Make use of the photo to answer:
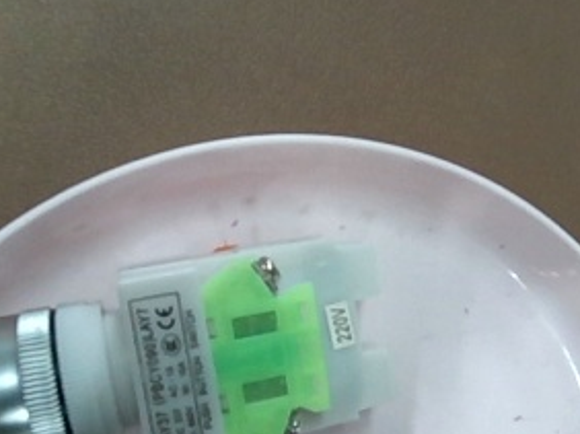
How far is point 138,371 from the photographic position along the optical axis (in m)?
0.140

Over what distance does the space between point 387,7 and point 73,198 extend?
0.255 ft

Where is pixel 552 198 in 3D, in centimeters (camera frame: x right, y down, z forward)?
(6.1, -0.4, 18.3)

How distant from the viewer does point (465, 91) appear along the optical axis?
178 millimetres

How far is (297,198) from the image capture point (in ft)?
0.542

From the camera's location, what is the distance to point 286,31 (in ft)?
0.556

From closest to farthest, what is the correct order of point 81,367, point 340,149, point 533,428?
point 81,367
point 340,149
point 533,428

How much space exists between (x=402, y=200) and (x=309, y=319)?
0.038 m

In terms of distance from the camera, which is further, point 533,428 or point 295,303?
point 533,428

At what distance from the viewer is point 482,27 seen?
0.584 ft

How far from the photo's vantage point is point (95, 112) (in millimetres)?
162

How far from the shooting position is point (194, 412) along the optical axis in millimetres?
141

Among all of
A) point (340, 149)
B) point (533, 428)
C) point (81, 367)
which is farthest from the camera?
point (533, 428)

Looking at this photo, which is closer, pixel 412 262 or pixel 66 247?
pixel 66 247

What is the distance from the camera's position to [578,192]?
18.4 centimetres

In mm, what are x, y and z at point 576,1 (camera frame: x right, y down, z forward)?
(66, -50, 183)

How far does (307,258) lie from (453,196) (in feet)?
0.119

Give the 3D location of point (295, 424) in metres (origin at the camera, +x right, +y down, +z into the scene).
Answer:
(0.001, 0.039, 0.147)

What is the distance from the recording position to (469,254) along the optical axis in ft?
0.570

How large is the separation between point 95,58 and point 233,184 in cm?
3.7

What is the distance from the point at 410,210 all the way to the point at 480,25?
0.149ft

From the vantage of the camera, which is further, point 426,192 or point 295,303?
point 426,192

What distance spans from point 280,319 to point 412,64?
6.7 centimetres
